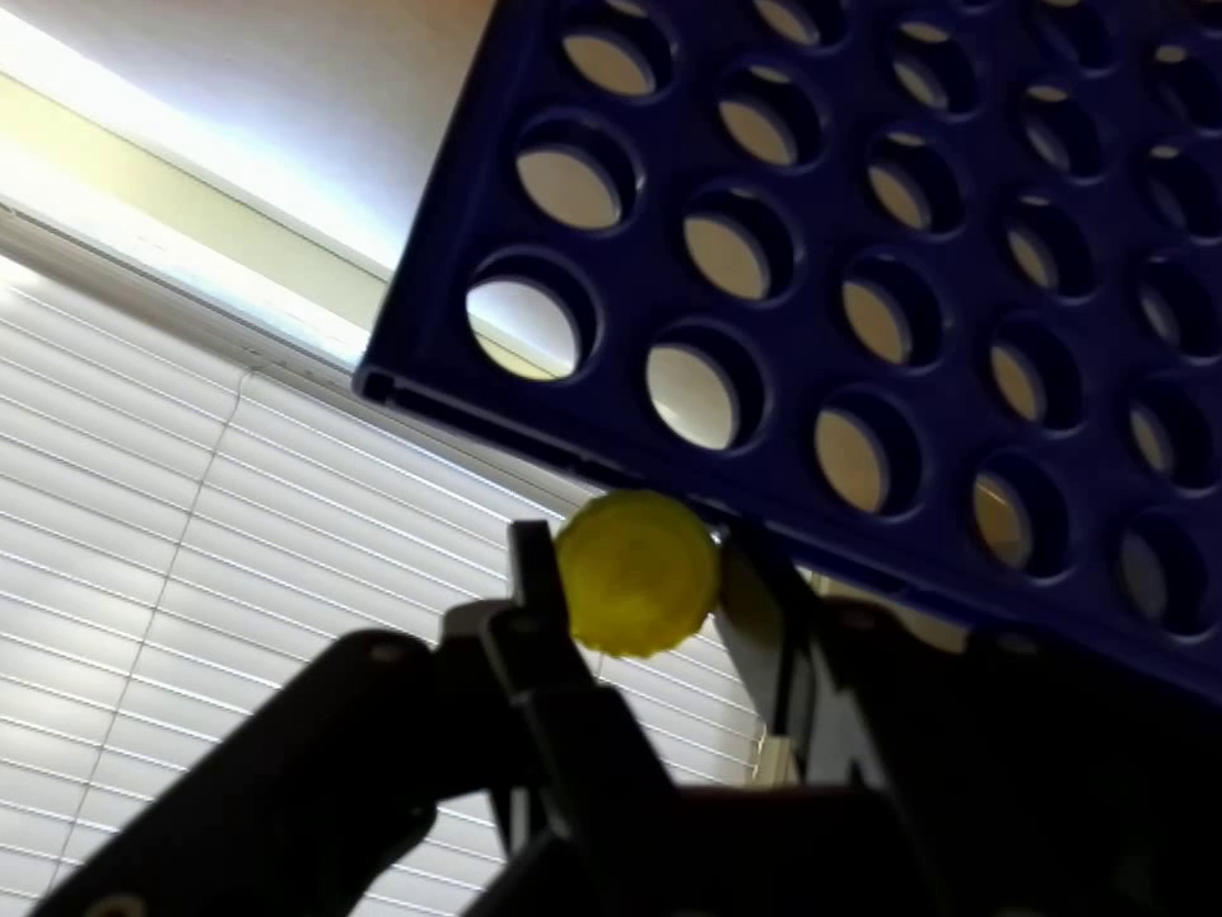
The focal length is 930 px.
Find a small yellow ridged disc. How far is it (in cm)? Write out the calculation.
Pixel: (639, 575)
Opposite edges: (623, 491), (656, 651)
Size in the image = √((656 − 623)² + (651 − 491)²) = 163 px
Real size ≈ 2.7 cm
Distance from the camera = focal length × real size / size in the image = 930 × 2.7 / 163 = 15.4 cm
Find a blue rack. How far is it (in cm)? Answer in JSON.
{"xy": [1012, 173], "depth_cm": 19.1}
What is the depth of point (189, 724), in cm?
56.7
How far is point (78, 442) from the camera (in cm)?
56.3
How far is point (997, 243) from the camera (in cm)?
18.5
